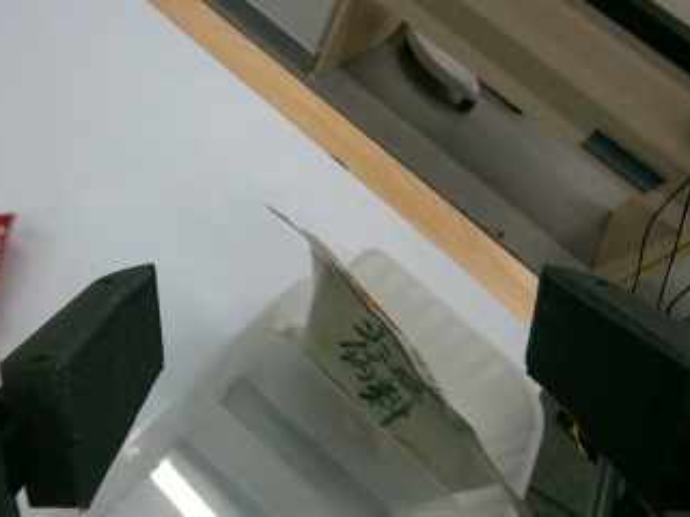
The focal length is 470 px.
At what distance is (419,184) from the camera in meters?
0.50

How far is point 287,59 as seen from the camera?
1.59 metres

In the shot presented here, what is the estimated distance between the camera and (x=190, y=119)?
0.38 m

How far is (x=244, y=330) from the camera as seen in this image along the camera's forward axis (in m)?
0.24

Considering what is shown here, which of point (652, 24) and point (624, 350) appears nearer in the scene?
point (624, 350)

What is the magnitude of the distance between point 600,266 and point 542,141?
65.1 cm

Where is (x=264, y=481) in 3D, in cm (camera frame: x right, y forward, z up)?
(-4.5, 25.3, -12.2)

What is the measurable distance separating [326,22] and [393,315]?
1.43m

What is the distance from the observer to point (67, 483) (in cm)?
6.2

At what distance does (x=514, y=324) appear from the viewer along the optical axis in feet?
1.34

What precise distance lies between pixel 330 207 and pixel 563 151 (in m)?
1.90

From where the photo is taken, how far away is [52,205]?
28.9 cm

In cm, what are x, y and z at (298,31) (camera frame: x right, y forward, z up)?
(-15.5, 153.5, 75.2)

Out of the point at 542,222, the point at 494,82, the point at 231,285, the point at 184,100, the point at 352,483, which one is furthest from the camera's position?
the point at 542,222

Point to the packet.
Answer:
(339, 285)

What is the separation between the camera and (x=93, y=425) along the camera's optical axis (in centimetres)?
6.7

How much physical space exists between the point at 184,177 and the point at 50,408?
0.31 m

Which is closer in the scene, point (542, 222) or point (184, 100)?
point (184, 100)
